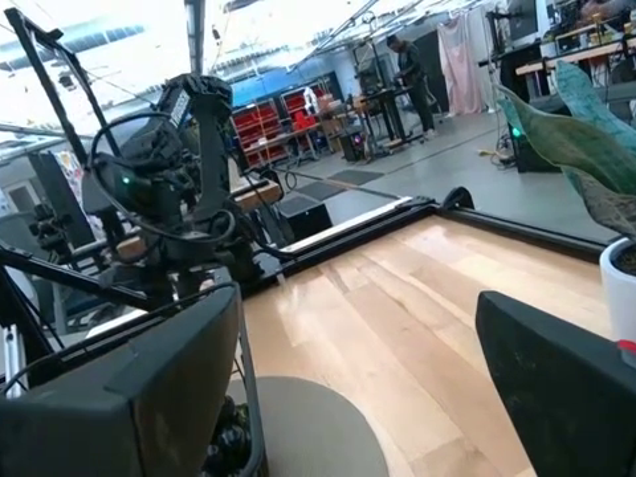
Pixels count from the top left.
foreground pick, point (146, 53) vs point (74, 341) - point (74, 341)
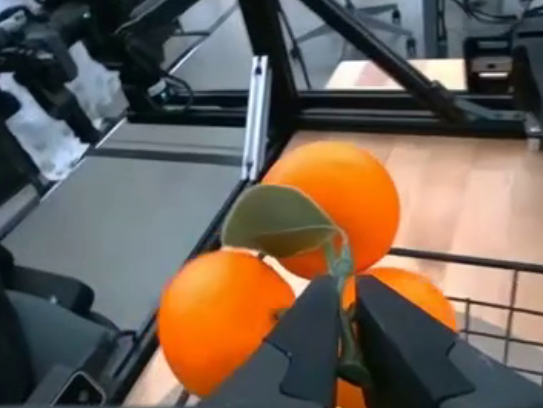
foreground pick, point (508, 264) vs point (293, 128) - point (508, 264)
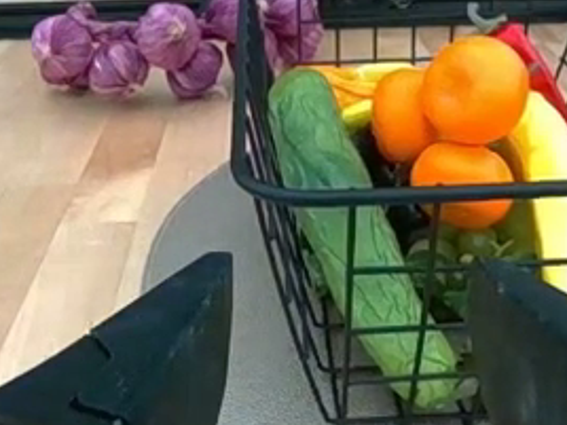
foreground pick, point (87, 242) vs point (441, 117) - point (441, 117)
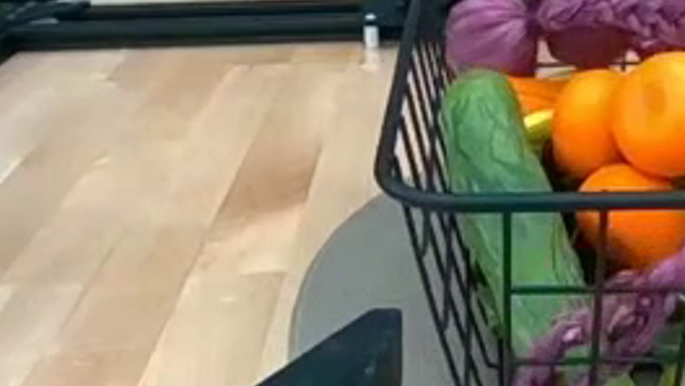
foreground pick, point (273, 45) vs point (1, 369) - point (1, 369)
